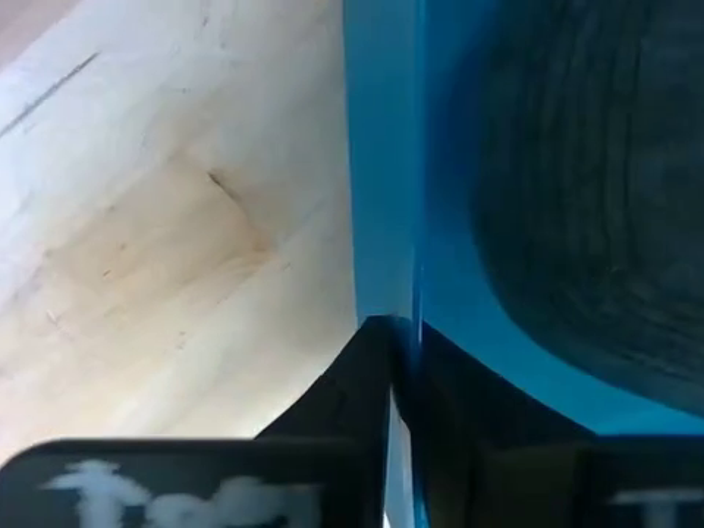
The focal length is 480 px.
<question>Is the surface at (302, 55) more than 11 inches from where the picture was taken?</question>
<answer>no</answer>
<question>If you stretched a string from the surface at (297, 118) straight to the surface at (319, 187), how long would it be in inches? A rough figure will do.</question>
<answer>1 inch</answer>
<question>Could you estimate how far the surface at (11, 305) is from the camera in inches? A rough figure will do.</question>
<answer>6 inches</answer>
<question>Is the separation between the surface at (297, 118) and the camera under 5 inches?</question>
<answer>no</answer>
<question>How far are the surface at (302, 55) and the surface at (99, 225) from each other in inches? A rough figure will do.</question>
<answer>3 inches</answer>
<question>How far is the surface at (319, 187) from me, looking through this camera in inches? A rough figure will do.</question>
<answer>6 inches</answer>
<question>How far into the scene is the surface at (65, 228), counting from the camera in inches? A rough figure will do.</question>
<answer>6 inches</answer>
